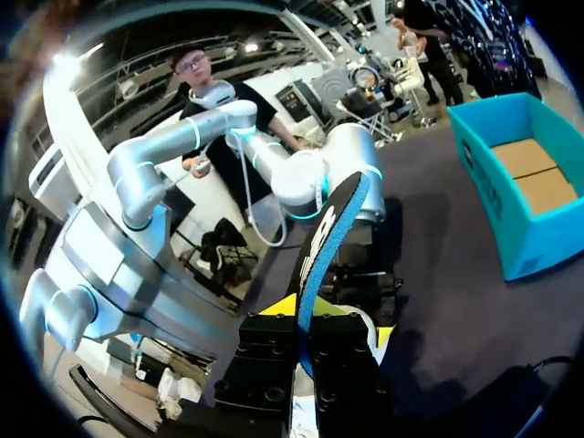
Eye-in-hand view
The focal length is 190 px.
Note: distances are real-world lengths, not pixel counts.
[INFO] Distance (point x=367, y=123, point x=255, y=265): 2335 millimetres.
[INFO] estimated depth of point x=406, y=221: 380 millimetres.
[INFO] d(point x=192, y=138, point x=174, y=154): 64 millimetres.
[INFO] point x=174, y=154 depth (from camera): 401 millimetres.
